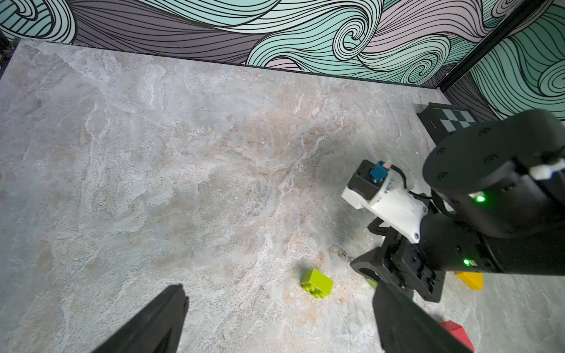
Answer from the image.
Input: To get my fingers lined up with the small lime brick at x=316, y=283, which way and how far do I move sideways? (Unit: cm) Just the number. Count left as positive.
Output: -5.0
Input: Tell me how much farther the gripper must advance to line up with the small lime brick at x=316, y=283. (Unit: cm) Just the number.
Output: 11.4
